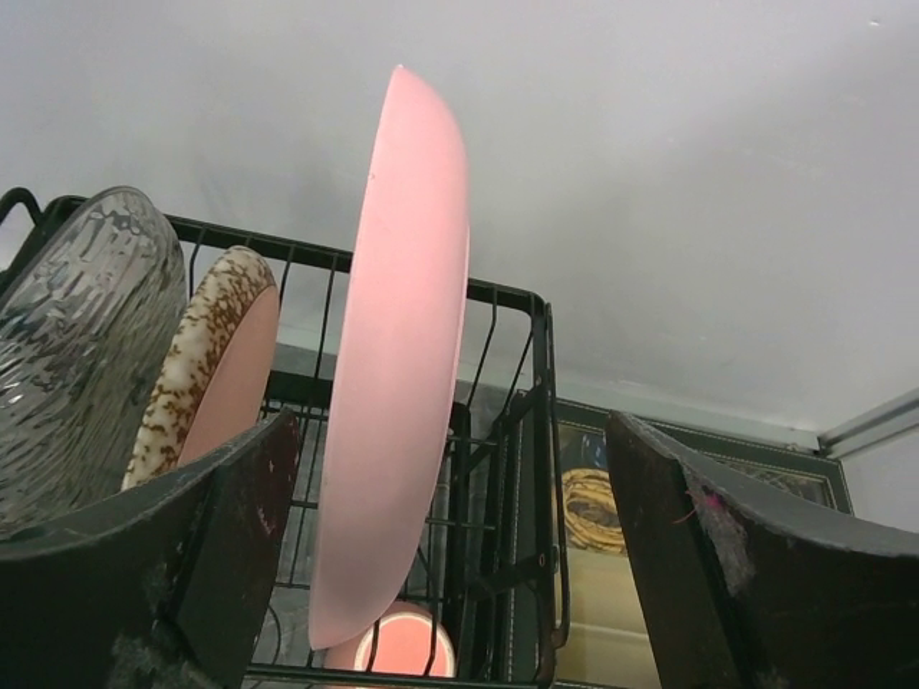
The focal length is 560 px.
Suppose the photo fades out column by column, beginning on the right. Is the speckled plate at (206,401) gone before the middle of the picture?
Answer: no
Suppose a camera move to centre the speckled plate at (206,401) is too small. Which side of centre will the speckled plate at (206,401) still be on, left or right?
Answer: left
